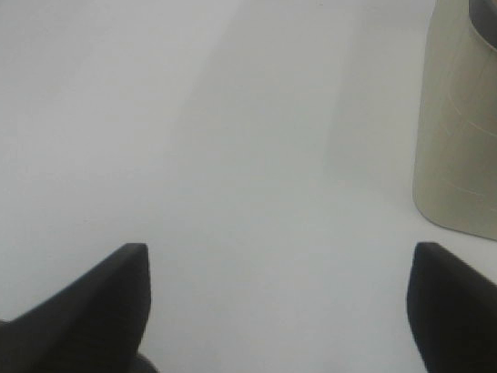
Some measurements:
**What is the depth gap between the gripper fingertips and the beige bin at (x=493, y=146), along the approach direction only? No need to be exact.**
20cm

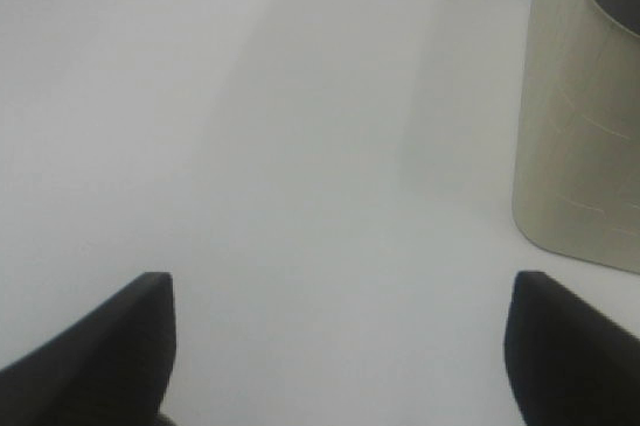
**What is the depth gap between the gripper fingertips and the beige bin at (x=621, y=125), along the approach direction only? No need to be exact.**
19cm

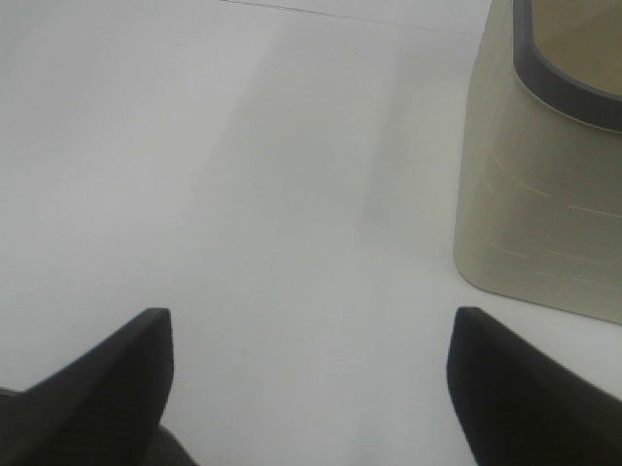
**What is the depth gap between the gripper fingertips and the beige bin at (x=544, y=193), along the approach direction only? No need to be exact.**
19cm

